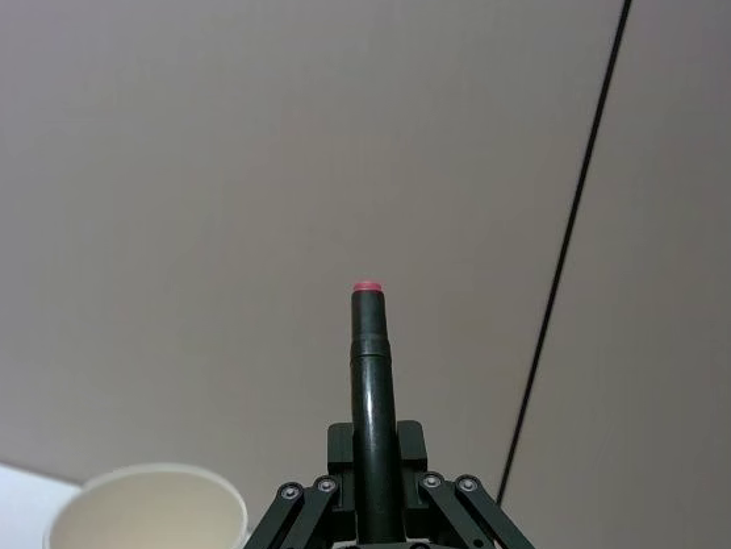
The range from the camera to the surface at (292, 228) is 0.334 meters.
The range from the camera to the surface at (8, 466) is 0.413 meters.
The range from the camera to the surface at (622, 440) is 0.321 meters.
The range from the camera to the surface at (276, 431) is 0.373 meters.
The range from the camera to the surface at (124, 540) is 0.271 meters.
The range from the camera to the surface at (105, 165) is 0.351 meters.
